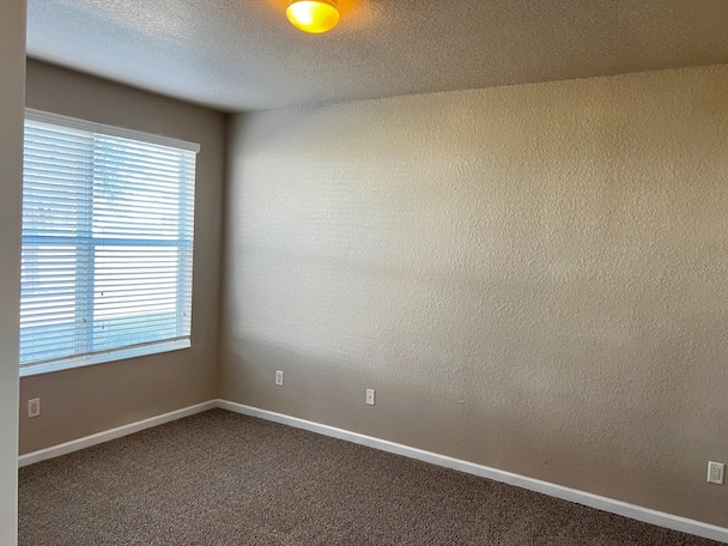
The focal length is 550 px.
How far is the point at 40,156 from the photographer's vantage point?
10.5 feet

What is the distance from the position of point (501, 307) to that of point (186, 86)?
2471mm

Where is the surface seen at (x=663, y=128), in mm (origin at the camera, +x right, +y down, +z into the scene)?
(1550, -746, 2839)

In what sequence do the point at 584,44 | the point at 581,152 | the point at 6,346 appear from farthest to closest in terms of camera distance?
the point at 581,152, the point at 584,44, the point at 6,346

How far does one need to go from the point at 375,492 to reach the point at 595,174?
7.12 feet

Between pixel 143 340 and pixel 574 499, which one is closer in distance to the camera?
pixel 574 499

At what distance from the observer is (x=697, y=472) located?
9.29 ft

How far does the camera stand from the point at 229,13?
2.30 meters

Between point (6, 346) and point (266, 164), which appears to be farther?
point (266, 164)

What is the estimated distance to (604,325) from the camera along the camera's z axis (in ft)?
9.95

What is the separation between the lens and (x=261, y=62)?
117 inches

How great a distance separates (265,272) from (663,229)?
2.75 metres

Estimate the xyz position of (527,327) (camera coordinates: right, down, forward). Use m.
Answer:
(0.97, 0.32, 3.26)

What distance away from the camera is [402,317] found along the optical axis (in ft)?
12.1

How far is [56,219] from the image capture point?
3.31 m

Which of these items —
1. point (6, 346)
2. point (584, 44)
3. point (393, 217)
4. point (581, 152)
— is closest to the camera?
point (6, 346)

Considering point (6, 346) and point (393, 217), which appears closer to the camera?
point (6, 346)

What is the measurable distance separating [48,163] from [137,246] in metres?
0.82

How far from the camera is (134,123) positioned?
12.3ft

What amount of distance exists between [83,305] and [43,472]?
1.01 m

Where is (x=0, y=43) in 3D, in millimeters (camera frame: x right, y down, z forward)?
(-777, -490, 1160)

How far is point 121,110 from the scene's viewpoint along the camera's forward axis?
3662 mm

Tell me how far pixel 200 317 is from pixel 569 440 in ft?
9.34
